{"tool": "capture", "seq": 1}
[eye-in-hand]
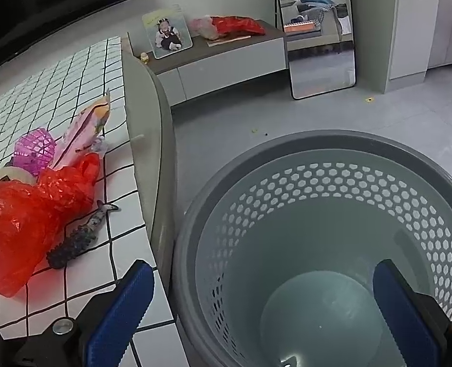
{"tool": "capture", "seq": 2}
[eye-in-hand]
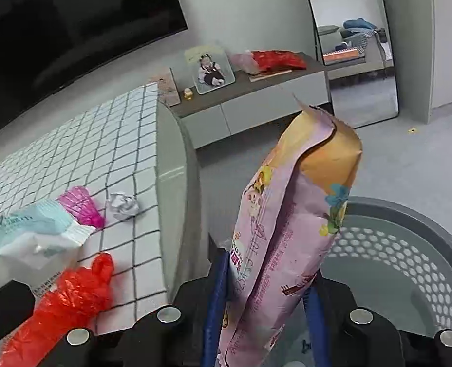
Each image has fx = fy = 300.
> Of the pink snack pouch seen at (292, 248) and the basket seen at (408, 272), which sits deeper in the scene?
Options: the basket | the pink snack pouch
the basket
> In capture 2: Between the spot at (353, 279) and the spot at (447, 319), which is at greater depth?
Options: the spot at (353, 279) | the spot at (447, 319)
the spot at (353, 279)
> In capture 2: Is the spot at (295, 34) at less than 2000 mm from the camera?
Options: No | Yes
Yes
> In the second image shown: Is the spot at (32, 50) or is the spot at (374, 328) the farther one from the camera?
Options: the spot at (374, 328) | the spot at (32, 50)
the spot at (32, 50)
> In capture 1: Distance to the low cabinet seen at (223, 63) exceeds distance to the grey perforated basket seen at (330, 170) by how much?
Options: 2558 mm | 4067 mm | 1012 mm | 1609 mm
1012 mm
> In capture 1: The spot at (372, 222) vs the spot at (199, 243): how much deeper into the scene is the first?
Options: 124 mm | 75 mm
75 mm
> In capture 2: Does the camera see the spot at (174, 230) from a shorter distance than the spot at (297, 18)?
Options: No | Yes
Yes
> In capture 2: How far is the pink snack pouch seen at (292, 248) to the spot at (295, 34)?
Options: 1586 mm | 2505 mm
1586 mm
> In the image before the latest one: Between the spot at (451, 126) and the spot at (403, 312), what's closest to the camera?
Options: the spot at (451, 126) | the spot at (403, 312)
the spot at (403, 312)
